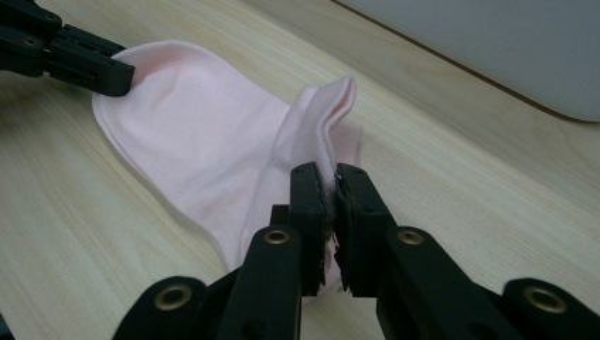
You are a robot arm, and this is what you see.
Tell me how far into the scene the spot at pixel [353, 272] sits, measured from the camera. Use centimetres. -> About 7.7 cm.
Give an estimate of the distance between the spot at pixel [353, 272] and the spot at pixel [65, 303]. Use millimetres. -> Around 147 mm, point to point.
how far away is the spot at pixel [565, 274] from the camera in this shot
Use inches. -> Estimated at 5.3 in.
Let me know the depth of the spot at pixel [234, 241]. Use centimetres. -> 14.0 cm from the camera.
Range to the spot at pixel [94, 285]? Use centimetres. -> It's 14.8 cm away.
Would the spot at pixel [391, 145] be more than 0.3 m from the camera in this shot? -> No
